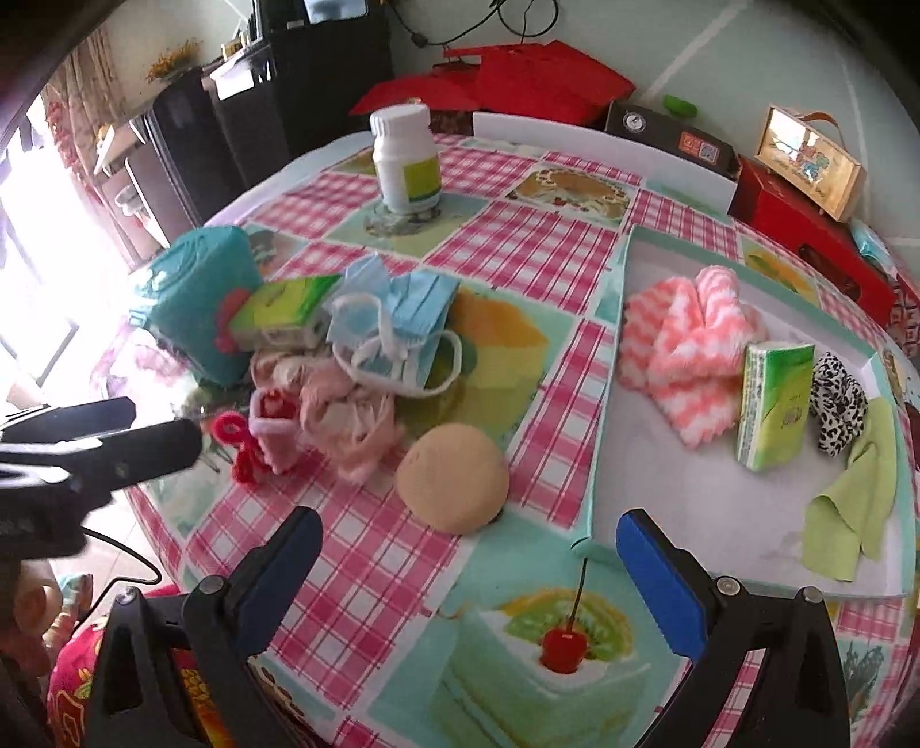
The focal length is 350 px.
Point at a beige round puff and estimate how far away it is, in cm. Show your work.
Location: (455, 484)
Opposite edges: (417, 441), (494, 518)
Apparent size = √((494 − 417)² + (518 − 441)²) = 109 px
Actual size ≈ 4.8 cm
Depth = focal length × actual size ÷ apparent size = 350 × 4.8 ÷ 109 = 15.4 cm
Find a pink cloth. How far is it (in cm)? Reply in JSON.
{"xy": [340, 415], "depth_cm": 16.2}
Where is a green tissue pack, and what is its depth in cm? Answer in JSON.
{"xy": [282, 311], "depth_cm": 16.7}
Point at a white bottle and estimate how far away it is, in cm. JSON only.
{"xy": [406, 161], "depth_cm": 24.4}
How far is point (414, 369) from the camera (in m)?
0.167
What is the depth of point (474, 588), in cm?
13.6
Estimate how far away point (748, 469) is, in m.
0.148
